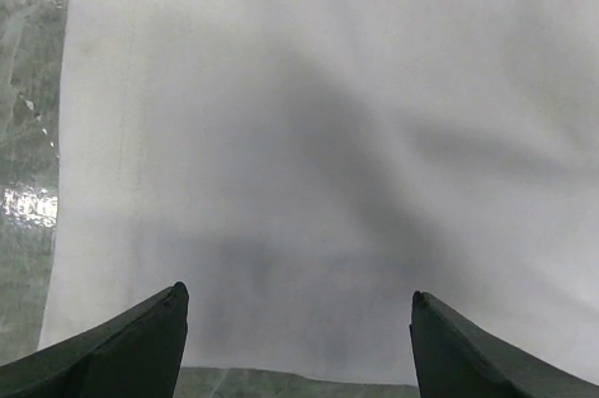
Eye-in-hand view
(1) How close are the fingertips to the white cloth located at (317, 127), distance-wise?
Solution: 6.4 centimeters.
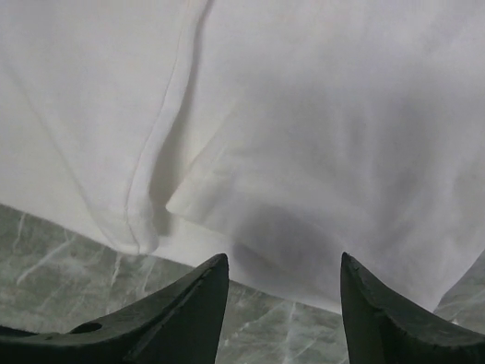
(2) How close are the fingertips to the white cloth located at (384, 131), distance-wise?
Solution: 6.7 centimeters.
